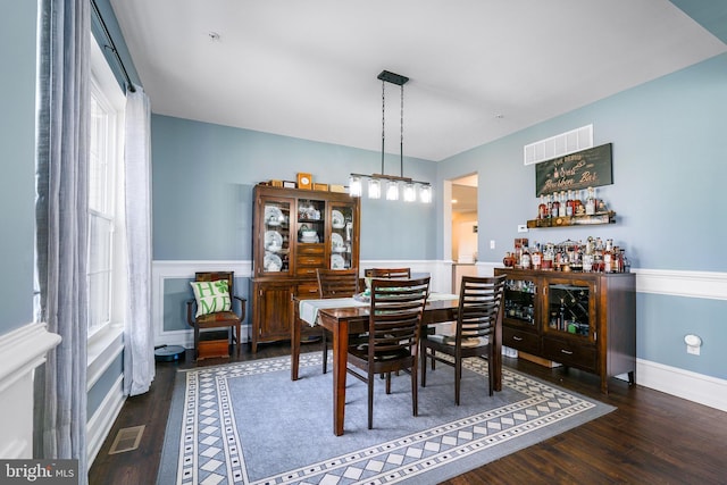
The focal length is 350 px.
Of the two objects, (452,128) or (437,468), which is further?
(452,128)

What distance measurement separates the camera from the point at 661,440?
2.24 meters

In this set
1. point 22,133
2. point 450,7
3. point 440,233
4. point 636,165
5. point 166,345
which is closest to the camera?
point 22,133

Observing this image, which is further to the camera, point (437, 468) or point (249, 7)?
point (249, 7)

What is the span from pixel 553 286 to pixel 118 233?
12.8 feet

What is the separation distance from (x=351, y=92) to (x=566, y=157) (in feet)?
8.12

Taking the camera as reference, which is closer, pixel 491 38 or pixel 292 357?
pixel 491 38

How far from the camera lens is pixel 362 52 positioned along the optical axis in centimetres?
277

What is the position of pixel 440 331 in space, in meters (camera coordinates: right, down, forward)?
(1.10, 1.27, 5.01)

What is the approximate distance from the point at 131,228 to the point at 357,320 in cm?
194

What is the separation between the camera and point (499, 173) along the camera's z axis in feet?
15.7

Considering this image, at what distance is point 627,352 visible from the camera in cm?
317

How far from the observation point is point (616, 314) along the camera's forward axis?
10.1 feet

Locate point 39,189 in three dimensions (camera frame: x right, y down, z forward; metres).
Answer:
(-1.14, -0.19, 1.23)

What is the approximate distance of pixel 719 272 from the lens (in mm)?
2789

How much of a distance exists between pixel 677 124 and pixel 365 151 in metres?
3.61

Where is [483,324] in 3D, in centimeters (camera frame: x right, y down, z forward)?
(99, 68, 289)

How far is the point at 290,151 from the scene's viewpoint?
483 cm

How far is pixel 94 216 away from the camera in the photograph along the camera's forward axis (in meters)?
2.50

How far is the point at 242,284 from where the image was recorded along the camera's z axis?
4.52 m

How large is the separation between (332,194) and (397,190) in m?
1.56

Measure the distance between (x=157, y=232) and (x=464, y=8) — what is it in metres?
3.87

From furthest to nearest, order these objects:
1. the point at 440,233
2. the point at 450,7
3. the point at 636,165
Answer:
1. the point at 440,233
2. the point at 636,165
3. the point at 450,7
